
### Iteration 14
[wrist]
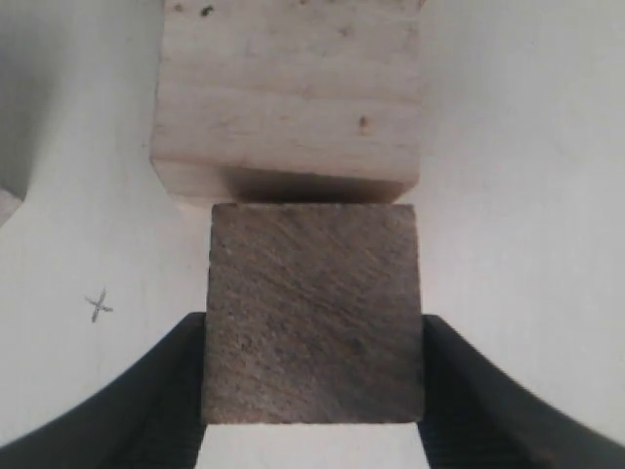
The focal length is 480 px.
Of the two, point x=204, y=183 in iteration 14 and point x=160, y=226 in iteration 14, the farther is point x=160, y=226 in iteration 14.
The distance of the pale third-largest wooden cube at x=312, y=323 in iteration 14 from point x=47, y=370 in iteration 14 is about 97 mm.

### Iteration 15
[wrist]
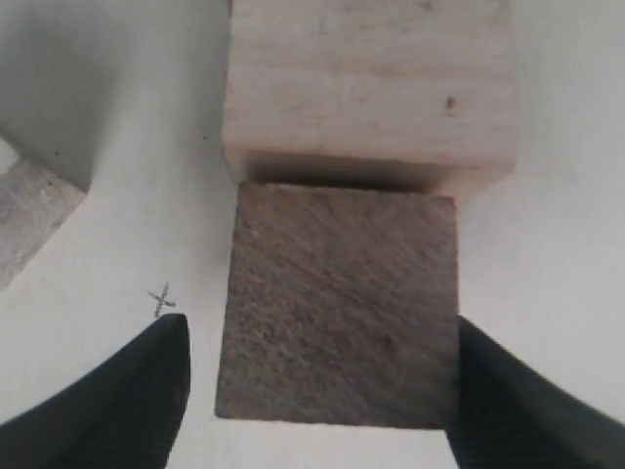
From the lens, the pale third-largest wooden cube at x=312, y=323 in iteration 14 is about 99 mm away.
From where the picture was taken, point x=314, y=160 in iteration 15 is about 98 mm away.
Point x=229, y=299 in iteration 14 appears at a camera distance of 99 mm.
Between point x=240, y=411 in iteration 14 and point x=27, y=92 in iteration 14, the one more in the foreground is point x=240, y=411 in iteration 14.
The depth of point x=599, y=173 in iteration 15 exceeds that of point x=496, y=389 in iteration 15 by 76 mm.
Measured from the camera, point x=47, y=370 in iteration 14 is 147 mm away.
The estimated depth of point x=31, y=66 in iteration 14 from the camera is 164 mm.
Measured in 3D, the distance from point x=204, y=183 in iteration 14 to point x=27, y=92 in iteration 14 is 89 mm.
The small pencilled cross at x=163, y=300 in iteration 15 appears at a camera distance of 149 mm.
